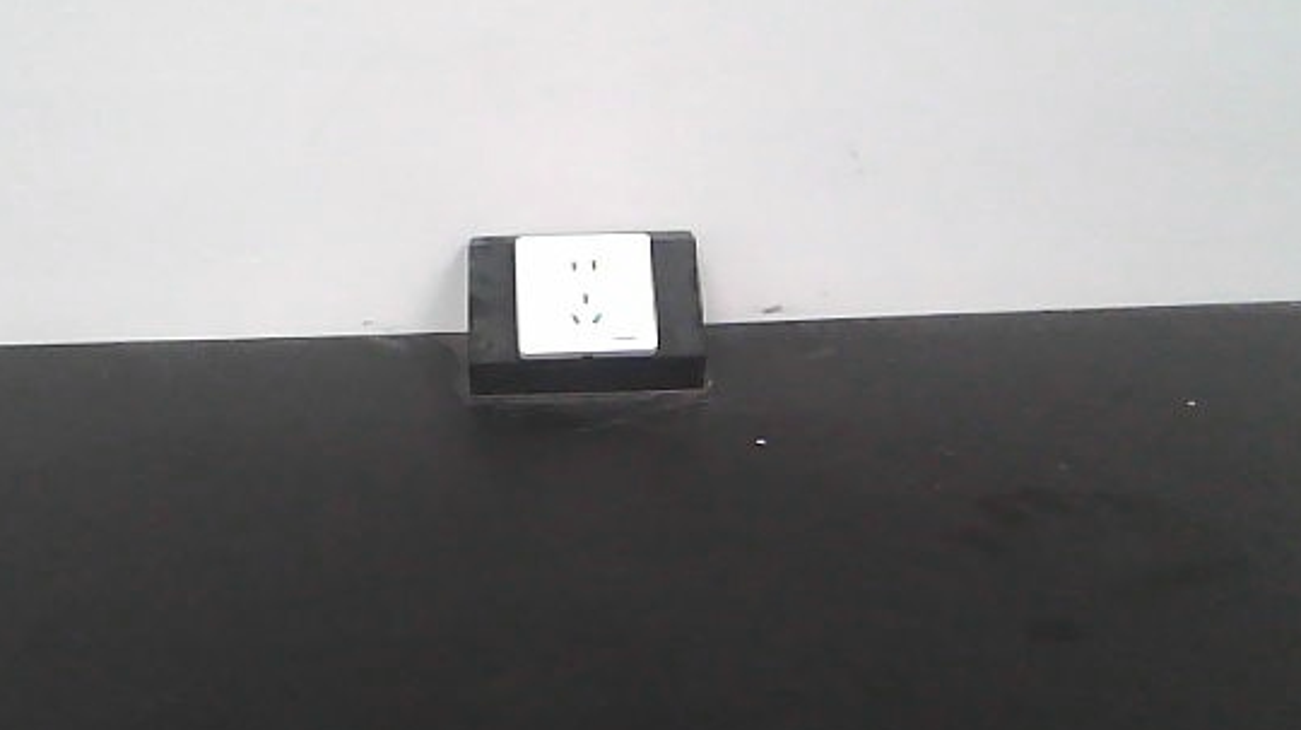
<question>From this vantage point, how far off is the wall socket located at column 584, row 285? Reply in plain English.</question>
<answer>Estimated at 74.0 centimeters.</answer>
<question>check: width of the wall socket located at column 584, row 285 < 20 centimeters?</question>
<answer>yes</answer>
